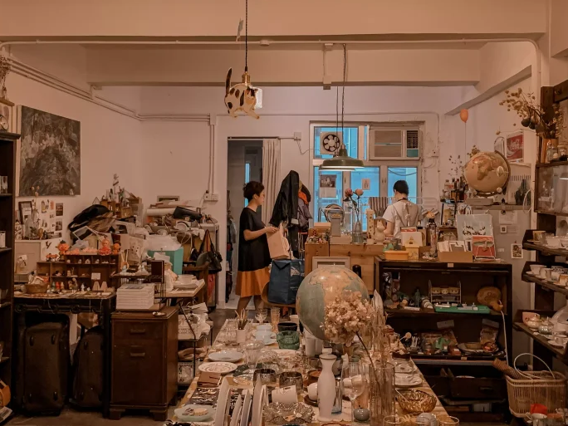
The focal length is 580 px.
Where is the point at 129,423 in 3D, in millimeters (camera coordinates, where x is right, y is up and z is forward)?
(-1237, -1685, 4796)

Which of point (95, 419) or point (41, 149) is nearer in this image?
point (95, 419)

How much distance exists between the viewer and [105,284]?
5.24 m

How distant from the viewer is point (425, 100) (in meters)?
9.14

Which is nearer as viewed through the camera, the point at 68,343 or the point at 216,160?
the point at 68,343

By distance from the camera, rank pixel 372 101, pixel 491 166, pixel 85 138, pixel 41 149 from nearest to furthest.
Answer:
pixel 491 166 → pixel 41 149 → pixel 85 138 → pixel 372 101

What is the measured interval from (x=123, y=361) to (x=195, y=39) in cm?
275

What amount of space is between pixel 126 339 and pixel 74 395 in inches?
28.4

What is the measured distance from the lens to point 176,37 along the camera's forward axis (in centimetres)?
487

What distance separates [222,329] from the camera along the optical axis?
13.2 feet

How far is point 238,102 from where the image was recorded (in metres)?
4.26

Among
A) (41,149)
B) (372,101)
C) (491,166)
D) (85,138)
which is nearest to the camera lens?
(491,166)

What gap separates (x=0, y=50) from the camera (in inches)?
196

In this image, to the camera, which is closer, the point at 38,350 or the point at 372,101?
the point at 38,350

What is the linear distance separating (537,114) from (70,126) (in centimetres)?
476

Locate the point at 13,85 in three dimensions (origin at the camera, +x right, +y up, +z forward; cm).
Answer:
(-249, 118, 530)

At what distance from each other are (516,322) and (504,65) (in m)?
2.62

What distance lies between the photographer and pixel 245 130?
30.3ft

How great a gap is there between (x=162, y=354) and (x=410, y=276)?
2275 mm

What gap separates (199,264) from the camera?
7.84m

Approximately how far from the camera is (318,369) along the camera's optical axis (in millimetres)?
3309

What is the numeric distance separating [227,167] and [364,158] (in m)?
2.21

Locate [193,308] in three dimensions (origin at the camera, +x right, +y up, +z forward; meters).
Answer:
(-0.88, -0.93, 5.79)
